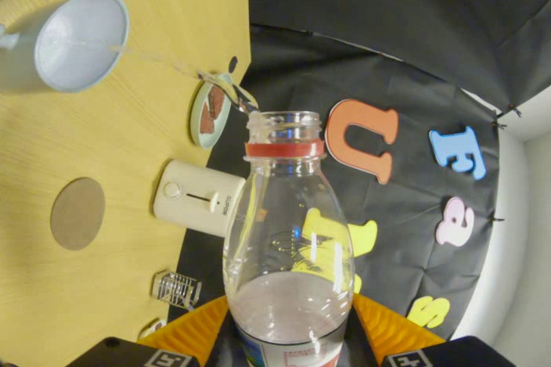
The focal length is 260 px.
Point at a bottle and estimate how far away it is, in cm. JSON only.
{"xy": [287, 243], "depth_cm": 9.3}
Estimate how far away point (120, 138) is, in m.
0.272
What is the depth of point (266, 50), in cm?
88.5
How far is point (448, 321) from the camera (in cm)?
96.8
